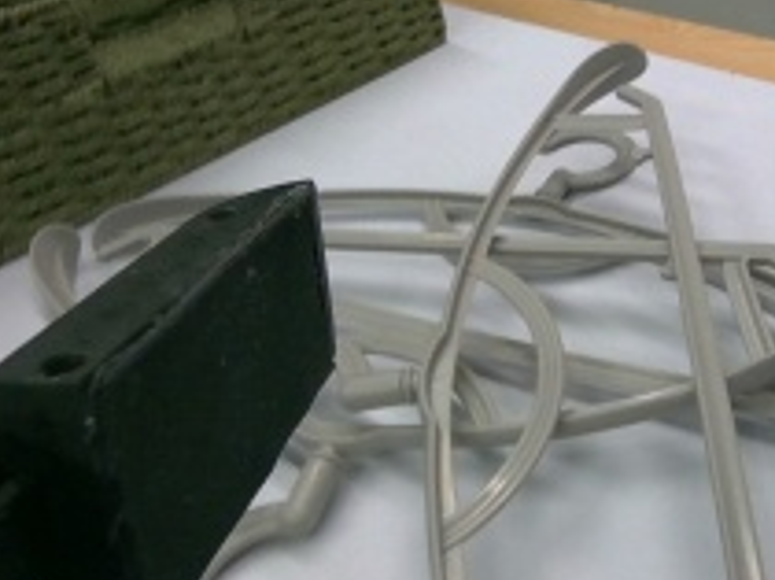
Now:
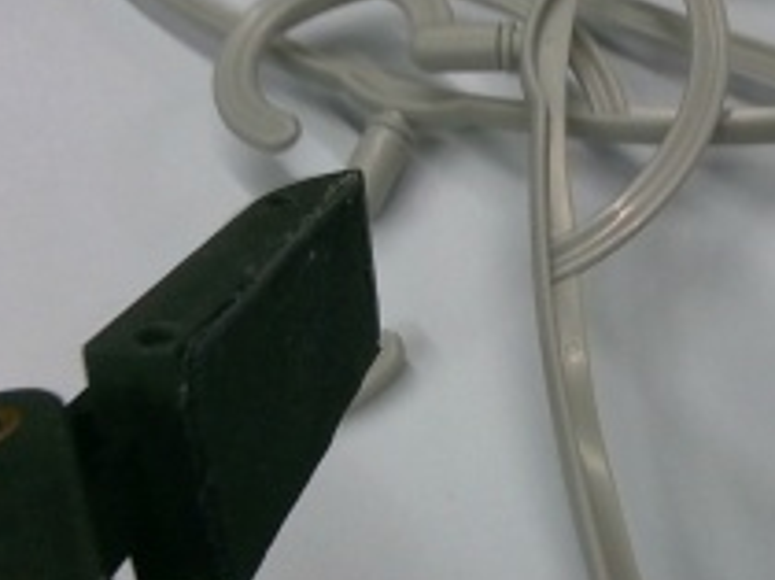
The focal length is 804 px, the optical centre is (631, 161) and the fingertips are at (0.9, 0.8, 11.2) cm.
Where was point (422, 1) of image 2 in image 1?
[348, 360]
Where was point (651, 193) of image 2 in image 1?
[512, 475]
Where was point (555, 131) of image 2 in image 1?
[443, 441]
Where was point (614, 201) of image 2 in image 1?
[486, 485]
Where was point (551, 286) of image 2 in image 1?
[441, 555]
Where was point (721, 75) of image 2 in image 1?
[559, 384]
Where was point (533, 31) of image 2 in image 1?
[426, 370]
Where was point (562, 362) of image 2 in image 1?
out of view
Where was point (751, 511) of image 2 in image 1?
out of view
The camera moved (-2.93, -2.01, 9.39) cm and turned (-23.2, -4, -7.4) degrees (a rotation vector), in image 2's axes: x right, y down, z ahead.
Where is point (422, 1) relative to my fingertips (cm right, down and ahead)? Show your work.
Same point in image 1: (348, 360)
Lens distortion: small, but the shift is too small to rely on once the turn is undone
Depth by eye ~ 23.3 cm
Right of the camera = (x - centre x) * depth / focal length = (422 - 631) * 23.3 / 804 = -6.1 cm
Down from the camera = (y - centre y) * depth / focal length = (1 - 161) * 23.3 / 804 = -4.6 cm
Offset = (right, down, depth) - fingertips = (-6.1, -4.6, 23.3) - (0.9, 0.8, 11.2) = (-7.0, -5.4, 12.1) cm
If I closed now, would that point be between the fingertips? no
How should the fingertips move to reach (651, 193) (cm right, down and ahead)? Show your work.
Same point in image 1: (512, 475)
Lens distortion: small
Corrected for the turn = (512, 475) rotated by (23.2, 4, 7.4) degrees = (559, 122)
Disparity in x = 559 - 651 = -92 px
Pixels from centre = 559 - 631 = -72 px
Depth = (focal length * move right - pixels from centre * move ahead) / disparity = (804 * (-2.93) - (-72) * 9.39) / (-92) = (-2355.72 - (-676.08)) / (-92) = -1679.64 / (-92) = 18.3 cm
Right of the camera = (x - centre x) * depth / focal length = (651 - 631) * 18.3 / 804 = 0.5 cm
Down from the camera = (y - centre y) * depth / focal length = (193 - 161) * 18.3 / 804 = 0.7 cm
Offset = (right, down, depth) - fingertips = (0.5, 0.7, 18.3) - (0.9, 0.8, 11.2) = (-0.4, -0.1, 7.1) cm
If I closed now, would that point be between the fingertips? no
